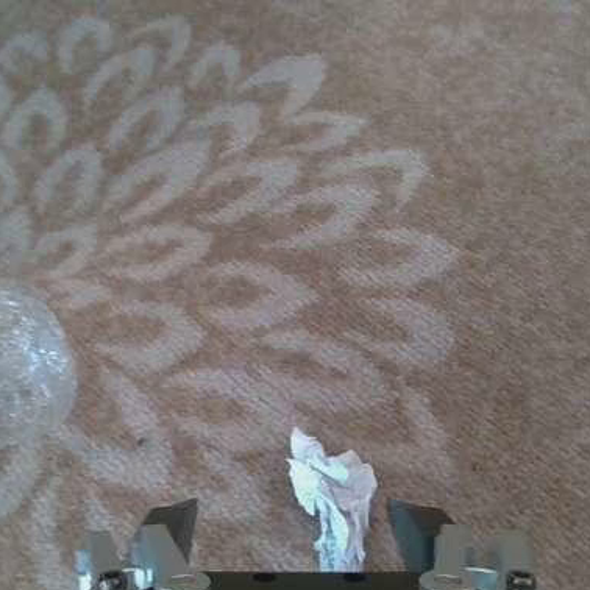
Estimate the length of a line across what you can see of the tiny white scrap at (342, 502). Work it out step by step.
Actual size ≈ 2.8 cm
Edges: (296, 498), (371, 505)
Size in the image = √((371 − 296)² + (505 − 498)²) = 75 px
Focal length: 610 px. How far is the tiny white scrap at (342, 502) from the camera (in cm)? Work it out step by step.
Depth = focal length × actual size / size in the image = 610 × 2.8 / 75 = 22.8 cm
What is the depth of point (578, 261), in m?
0.282
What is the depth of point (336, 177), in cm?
31.9
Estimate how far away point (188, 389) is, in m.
0.272
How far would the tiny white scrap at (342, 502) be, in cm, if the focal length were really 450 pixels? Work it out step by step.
Depth = focal length × actual size / size in the image = 450 × 2.8 / 75 = 16.8 cm
